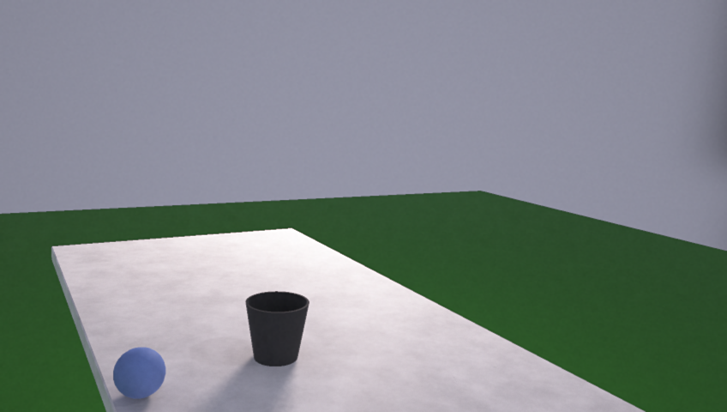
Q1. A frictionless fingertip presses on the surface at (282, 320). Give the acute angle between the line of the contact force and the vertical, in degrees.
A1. 81

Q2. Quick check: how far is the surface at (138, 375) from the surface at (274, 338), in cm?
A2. 17.4

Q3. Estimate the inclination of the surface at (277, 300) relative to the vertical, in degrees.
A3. 10

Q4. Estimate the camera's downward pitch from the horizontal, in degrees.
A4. 11

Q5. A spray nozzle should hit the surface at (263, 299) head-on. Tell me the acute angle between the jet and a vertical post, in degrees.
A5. 80

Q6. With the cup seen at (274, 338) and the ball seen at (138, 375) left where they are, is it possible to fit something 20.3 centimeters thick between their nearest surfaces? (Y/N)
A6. N

